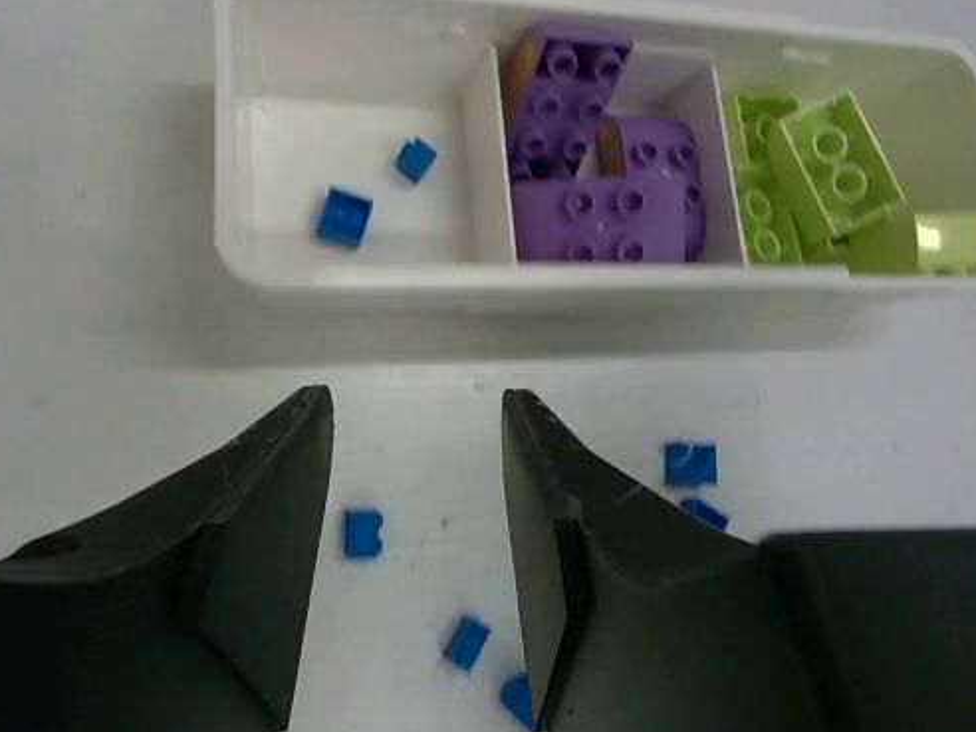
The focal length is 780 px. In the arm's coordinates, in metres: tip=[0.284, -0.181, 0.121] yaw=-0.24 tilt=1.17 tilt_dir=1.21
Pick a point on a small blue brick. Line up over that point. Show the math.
Small blue brick: at (467, 641)
Spot straight below the gripper: (345, 459)
Error right in the picture ≈ 0.040 m
Error up in the picture ≈ -0.057 m
Picture right, in the arm's axes = (cos(yaw), sin(yaw)) = (cos(-0.24), sin(-0.24)) = (0.971, -0.238)
Picture up, in the arm's axes = (-sin(yaw), cos(yaw)) = (0.238, 0.971)
Move = error right × picture right + error up × picture up = 0.040 × (0.971, -0.238) + (-0.057) × (0.238, 0.971) = (0.025, -0.065) m
Target = tip + move = (0.284, -0.181) + (0.025, -0.065) = (0.309, -0.246) m
Length of the move = √(0.025² + (-0.065)²) = 0.070 m
Lined up already (within 0.02 m)? 0.070 ≥ 0.02, so no
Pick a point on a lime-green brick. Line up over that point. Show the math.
Lime-green brick: at (830, 165)
Spot straight below the gripper: (345, 459)
Error right in the picture ≈ 0.170 m
Error up in the picture ≈ 0.108 m
Picture right, in the arm's axes = (cos(yaw), sin(yaw)) = (cos(-0.24), sin(-0.24)) = (0.971, -0.238)
Picture up, in the arm's axes = (-sin(yaw), cos(yaw)) = (0.238, 0.971)
Move = error right × picture right + error up × picture up = 0.170 × (0.971, -0.238) + 0.108 × (0.238, 0.971) = (0.191, 0.064) m
Target = tip + move = (0.284, -0.181) + (0.191, 0.064) = (0.475, -0.117) m
Length of the move = √(0.191² + 0.064²) = 0.201 m
Lined up already (within 0.02 m)? 0.201 ≥ 0.02, so no
